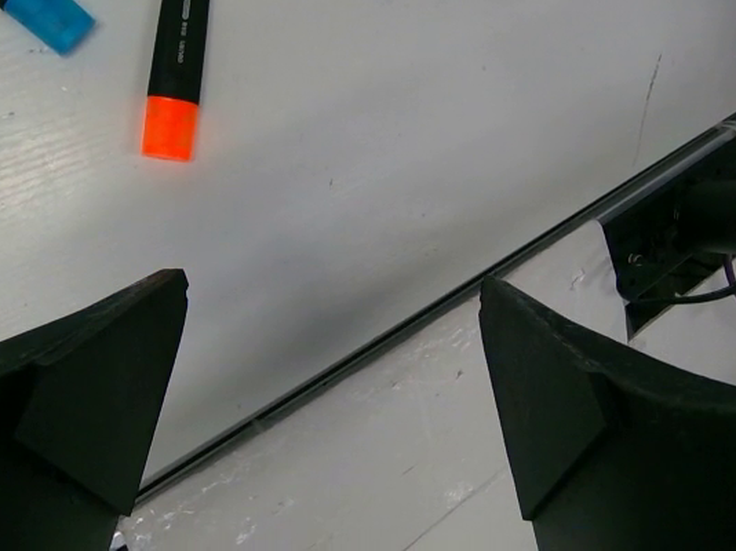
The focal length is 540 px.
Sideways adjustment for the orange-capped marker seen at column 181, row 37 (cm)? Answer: Left 8.7 cm.
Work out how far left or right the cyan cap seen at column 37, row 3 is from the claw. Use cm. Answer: Left 14.8 cm.
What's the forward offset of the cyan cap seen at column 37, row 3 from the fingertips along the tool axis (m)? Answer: Around 0.165 m.
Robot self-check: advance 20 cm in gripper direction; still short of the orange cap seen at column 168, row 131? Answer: No.
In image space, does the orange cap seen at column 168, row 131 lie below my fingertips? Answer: No.
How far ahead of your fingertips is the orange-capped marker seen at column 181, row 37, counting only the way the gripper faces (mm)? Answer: Around 180 mm.
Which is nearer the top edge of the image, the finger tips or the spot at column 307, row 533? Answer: The finger tips.
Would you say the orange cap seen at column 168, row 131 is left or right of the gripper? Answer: Left.
